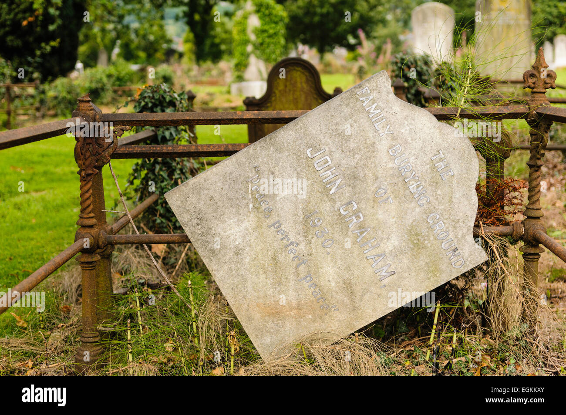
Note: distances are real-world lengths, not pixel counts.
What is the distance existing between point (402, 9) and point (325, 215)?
58599 millimetres

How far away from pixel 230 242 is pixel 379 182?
2.54 ft

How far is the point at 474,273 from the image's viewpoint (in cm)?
273

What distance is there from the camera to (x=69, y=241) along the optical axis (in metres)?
4.59

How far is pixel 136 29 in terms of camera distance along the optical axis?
24844 millimetres

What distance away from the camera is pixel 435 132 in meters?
2.40

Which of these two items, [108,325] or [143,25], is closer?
[108,325]

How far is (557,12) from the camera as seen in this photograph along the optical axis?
90.7 feet

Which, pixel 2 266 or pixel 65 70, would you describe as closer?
pixel 2 266

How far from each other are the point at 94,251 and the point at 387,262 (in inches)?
58.0

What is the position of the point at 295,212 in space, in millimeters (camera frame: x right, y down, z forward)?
(60, 25, 2410)

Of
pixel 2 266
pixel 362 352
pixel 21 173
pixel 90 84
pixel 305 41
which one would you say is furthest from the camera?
pixel 305 41

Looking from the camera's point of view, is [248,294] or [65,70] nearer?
[248,294]

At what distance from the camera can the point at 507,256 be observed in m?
2.77

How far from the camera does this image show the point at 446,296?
275 cm

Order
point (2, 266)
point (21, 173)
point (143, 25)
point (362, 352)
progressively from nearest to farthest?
1. point (362, 352)
2. point (2, 266)
3. point (21, 173)
4. point (143, 25)

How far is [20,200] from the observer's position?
5.68 metres

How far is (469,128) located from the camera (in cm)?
259

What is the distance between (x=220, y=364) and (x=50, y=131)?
136 centimetres

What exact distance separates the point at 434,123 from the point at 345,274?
85 cm

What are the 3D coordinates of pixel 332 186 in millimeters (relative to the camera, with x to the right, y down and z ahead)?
(238, -101, 2402)

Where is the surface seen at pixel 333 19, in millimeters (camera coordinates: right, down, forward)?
(3301, -12347, 32719)

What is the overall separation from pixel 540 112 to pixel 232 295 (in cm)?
178
